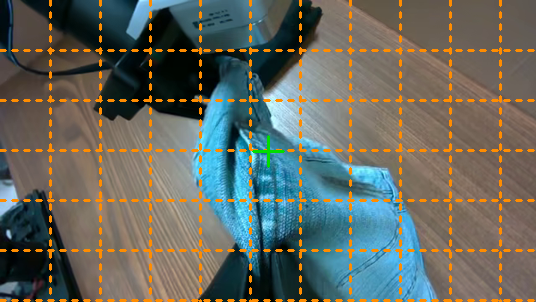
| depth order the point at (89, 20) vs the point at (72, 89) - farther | The point at (72, 89). |
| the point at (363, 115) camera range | 46.5 centimetres. |
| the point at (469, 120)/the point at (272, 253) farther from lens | The point at (469, 120). |
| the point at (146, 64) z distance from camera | 13.0 centimetres. |
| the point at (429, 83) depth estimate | 46.2 centimetres. |
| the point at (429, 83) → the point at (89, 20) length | 49.6 centimetres. |
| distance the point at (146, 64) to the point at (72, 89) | 65.0 centimetres. |
